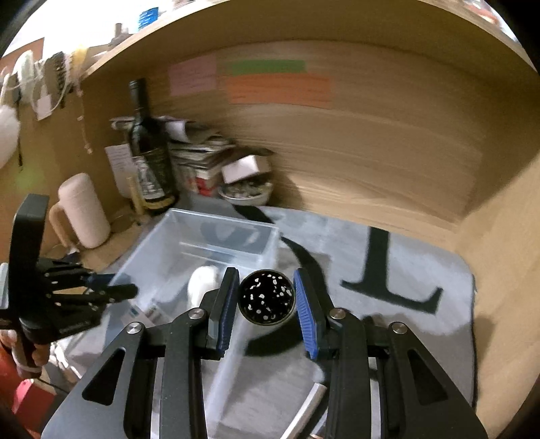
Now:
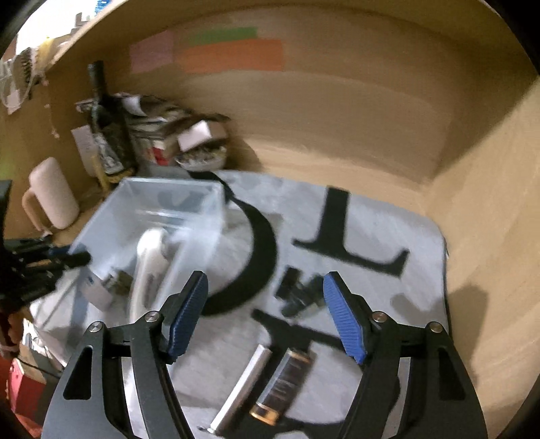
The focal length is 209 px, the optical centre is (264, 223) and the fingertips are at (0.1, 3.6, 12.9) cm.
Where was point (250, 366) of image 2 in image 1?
[306, 403]
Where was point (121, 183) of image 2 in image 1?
[166, 213]
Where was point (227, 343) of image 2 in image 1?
[282, 381]
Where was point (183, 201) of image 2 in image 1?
[230, 236]
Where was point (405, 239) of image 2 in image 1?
[439, 278]
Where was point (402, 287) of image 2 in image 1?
[436, 323]
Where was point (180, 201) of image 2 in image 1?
[227, 236]
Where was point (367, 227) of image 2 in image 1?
[406, 267]
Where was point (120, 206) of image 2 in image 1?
[164, 236]
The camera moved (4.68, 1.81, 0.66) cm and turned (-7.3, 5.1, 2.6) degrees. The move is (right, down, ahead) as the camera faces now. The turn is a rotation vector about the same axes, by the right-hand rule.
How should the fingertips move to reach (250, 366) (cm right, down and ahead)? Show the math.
Match in image 1: (306, 403)
Lens distortion: too large to triangulate
Depth by eye: about 15.8 cm
Right of the camera: about -1.3 cm
Down from the camera: about 13.1 cm
Offset = (right, down, depth) - fingertips = (-1.3, 13.1, 15.8) - (0.1, 3.6, 12.9) = (-1.4, 9.5, 2.9) cm
Would closing now pinch that exact spot? no
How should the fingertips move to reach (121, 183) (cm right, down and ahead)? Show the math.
Match in image 1: (166, 213)
Lens distortion: too large to triangulate
Depth by eye: about 25.3 cm
Right of the camera: about -21.3 cm
Down from the camera: about -6.0 cm
Offset = (right, down, depth) - fingertips = (-21.3, -6.0, 25.3) - (0.1, 3.6, 12.9) = (-21.4, -9.6, 12.4) cm
Would closing now pinch that exact spot? no
